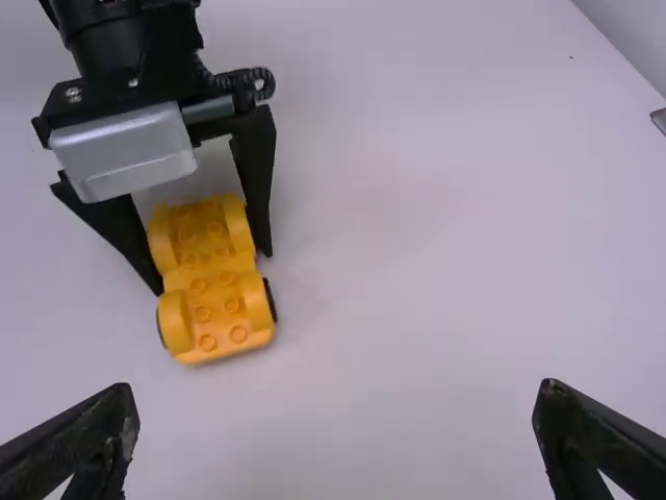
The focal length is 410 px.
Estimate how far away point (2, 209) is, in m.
0.253
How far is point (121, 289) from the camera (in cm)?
24.0
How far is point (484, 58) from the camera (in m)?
0.354
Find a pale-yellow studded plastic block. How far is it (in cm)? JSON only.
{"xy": [213, 311], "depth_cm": 21.6}
